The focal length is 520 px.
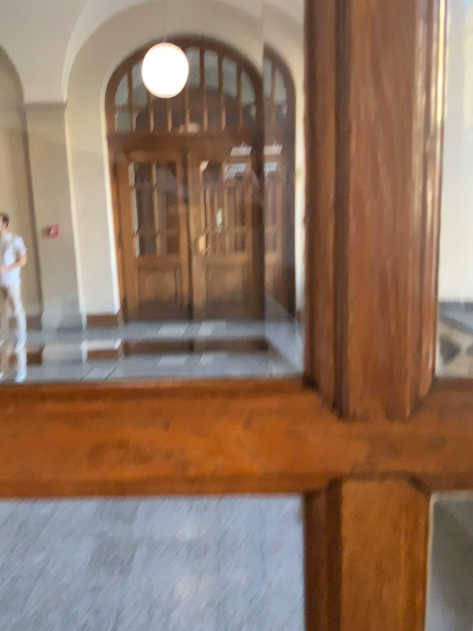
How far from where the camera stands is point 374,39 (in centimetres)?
23

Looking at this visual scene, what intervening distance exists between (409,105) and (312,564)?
242 mm

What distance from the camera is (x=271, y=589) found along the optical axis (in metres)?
2.17

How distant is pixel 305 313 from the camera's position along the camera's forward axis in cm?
27

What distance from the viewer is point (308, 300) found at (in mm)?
265

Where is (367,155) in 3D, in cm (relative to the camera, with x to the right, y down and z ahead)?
(6, -7, 24)

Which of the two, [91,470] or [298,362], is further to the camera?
[298,362]

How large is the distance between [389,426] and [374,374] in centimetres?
3

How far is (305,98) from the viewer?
246mm

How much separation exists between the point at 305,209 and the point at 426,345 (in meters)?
0.09

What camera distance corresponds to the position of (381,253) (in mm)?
250

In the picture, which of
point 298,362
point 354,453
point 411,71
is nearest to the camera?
point 411,71

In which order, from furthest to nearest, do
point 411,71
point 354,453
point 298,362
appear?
point 298,362 > point 354,453 > point 411,71

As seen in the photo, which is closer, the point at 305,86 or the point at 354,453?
the point at 305,86

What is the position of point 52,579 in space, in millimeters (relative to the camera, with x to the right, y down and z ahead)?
(-820, 1207, 2322)

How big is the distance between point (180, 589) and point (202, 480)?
2.24 meters

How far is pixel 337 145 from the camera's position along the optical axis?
0.25 m

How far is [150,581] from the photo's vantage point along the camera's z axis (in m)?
2.25

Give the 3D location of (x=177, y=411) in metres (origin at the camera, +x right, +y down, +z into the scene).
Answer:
(-0.03, 0.05, 0.28)

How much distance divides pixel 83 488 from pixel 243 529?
2361 mm

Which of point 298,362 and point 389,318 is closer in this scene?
point 389,318

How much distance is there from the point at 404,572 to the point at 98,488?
6.2 inches

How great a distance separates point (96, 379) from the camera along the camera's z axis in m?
0.29
